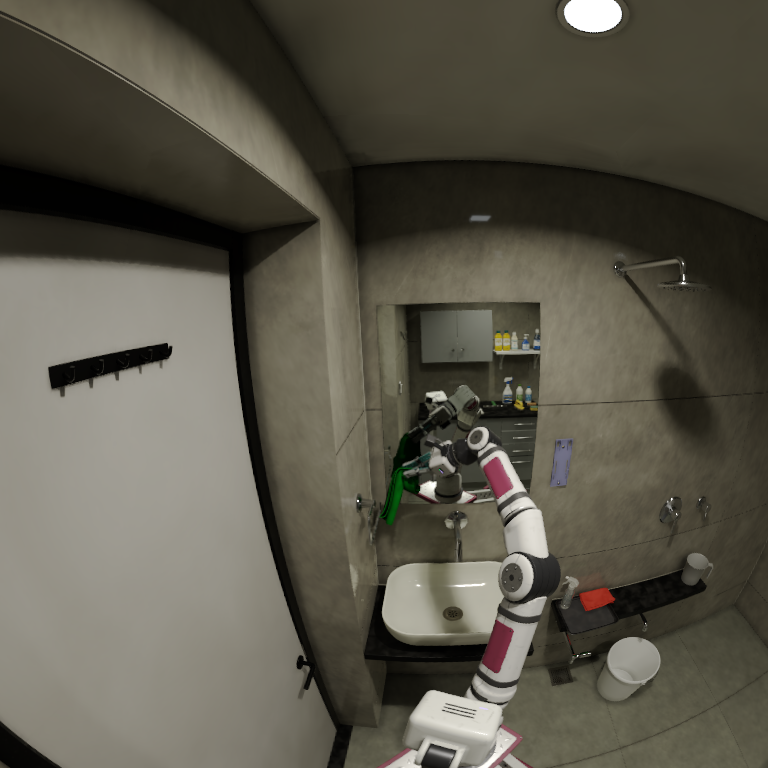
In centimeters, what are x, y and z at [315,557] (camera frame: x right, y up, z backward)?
(-18.0, -45.7, -81.4)

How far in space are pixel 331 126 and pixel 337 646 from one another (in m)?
1.515

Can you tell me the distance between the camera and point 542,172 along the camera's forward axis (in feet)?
2.836

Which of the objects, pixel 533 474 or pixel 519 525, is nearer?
pixel 519 525

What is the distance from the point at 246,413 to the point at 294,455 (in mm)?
146

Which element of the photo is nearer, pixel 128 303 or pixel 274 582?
pixel 128 303

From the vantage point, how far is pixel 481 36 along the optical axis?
1.127ft

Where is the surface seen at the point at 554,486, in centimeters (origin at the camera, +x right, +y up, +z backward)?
(60.0, -36.1, -107.2)

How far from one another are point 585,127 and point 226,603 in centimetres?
136.3

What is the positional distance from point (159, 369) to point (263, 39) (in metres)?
0.533

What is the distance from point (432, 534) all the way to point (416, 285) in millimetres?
864

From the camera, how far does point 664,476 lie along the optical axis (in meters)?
1.010

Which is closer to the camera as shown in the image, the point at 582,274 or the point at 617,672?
the point at 582,274

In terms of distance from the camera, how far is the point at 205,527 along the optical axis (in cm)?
52.6

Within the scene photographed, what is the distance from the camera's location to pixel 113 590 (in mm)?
291

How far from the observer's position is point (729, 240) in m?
0.778

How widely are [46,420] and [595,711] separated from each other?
2213mm

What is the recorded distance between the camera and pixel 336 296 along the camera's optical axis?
30.45 inches

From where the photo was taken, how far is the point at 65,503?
0.830 feet

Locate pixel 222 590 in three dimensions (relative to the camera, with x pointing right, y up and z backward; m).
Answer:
(-0.317, -0.406, -0.539)

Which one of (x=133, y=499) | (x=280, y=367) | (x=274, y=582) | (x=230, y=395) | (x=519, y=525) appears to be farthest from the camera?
(x=274, y=582)

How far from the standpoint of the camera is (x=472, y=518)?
113.2 cm

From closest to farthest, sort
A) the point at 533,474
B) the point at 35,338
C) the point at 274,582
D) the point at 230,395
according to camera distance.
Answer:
the point at 35,338, the point at 230,395, the point at 274,582, the point at 533,474
